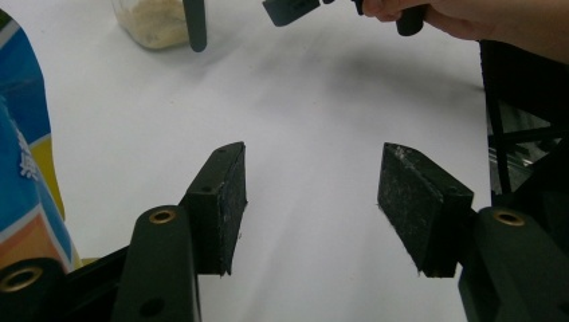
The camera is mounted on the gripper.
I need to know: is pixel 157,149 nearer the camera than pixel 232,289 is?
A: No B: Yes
A

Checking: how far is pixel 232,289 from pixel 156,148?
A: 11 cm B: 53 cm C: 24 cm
A

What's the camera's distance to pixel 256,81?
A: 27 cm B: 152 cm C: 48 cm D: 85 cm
A

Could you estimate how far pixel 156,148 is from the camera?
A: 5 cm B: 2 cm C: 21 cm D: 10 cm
C

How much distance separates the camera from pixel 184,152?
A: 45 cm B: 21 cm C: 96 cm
B

